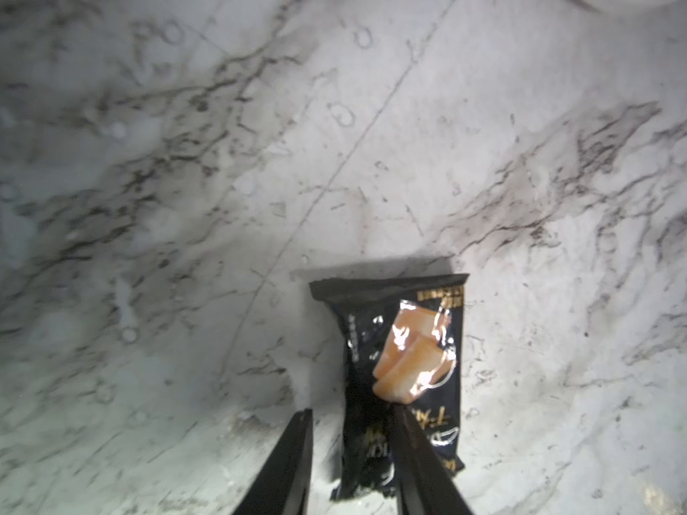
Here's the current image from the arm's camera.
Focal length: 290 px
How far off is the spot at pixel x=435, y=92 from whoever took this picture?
89 mm
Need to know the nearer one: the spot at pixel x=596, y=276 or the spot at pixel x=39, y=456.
the spot at pixel x=39, y=456
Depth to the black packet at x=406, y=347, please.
87 mm
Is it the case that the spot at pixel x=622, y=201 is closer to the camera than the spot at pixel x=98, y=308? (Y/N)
N
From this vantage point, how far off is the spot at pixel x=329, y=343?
98 mm
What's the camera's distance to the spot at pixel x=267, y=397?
97 mm
